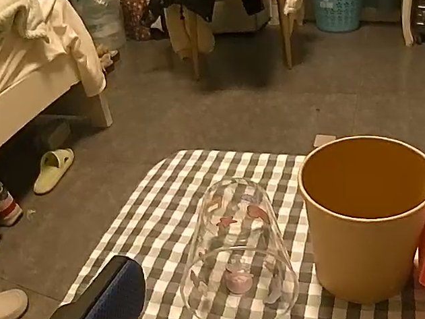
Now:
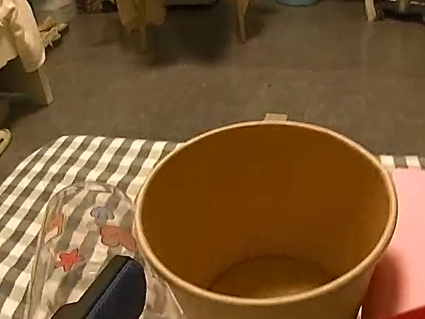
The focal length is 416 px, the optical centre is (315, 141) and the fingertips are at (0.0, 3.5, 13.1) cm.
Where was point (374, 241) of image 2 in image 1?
[424, 198]
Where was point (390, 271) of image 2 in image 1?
out of view
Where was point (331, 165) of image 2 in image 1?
[392, 162]
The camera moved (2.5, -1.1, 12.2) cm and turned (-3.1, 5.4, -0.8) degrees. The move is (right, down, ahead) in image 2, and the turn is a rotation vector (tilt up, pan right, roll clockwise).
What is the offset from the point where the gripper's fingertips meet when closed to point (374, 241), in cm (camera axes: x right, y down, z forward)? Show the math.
In image 1: (424, 198)
Lens distortion: small
Corrected for the turn = (424, 198) rotated by (3.1, -5.4, 0.8) degrees = (382, 176)
Disparity in y = 176 - 241 = -65 px
Pixels from centre = 176 - 141 = 35 px
Depth = (focal length * move down - pixels from centre * move ahead) / disparity = (416 * (-1.1) - 35 * 12.2) / (-65) = (-457.6 - 427) / (-65) = -884.6 / (-65) = 13.6 cm
Right of the camera = (x - centre x) * depth / focal length = (374 - 315) * 13.6 / 416 = 1.9 cm
Down from the camera = (y - centre y) * depth / focal length = (241 - 141) * 13.6 / 416 = 3.3 cm
Offset = (right, down, depth) - fingertips = (1.9, 3.3, 13.6) - (0.0, 3.5, 13.1) = (1.9, -0.2, 0.5) cm
Is that point where the fingertips would close? maybe
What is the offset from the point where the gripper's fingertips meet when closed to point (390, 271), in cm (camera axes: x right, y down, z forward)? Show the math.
In image 1: out of view, so can't triangulate
Estimated depth: about 15.0 cm
Right of the camera: about 2.8 cm
Down from the camera: about 4.9 cm
Offset = (right, down, depth) - fingertips = (2.8, 4.9, 15.0) - (0.0, 3.5, 13.1) = (2.8, 1.4, 1.9) cm
Is that point where the fingertips would close? no
